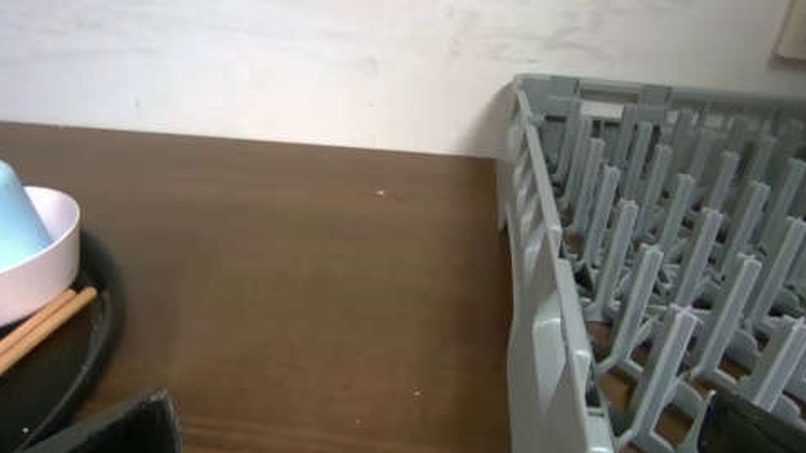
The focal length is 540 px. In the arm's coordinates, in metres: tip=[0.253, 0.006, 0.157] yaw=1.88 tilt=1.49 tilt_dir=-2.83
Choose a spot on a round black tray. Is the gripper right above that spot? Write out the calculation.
Round black tray: at (22, 410)
Going straight down, the gripper lands: below the picture
Gap right in the picture ≈ -0.213 m
Gap up in the picture ≈ 0.135 m
Picture right, in the arm's axes = (cos(yaw), sin(yaw)) = (cos(1.88), sin(1.88)) = (-0.304, 0.953)
Picture up, in the arm's axes = (-sin(yaw), cos(yaw)) = (-0.953, -0.304)
Move = gap right × picture right + gap up × picture up = -0.213 × (-0.304, 0.953) + 0.135 × (-0.953, -0.304) = (-0.064, -0.244) m
New position = tip + move = (0.253, 0.006) + (-0.064, -0.244) = (0.189, -0.238) m
Length of the move = √((-0.064)² + (-0.244)²) = 0.252 m
Lined up (within 0.02 m)? 0.252 ≥ 0.02, so no
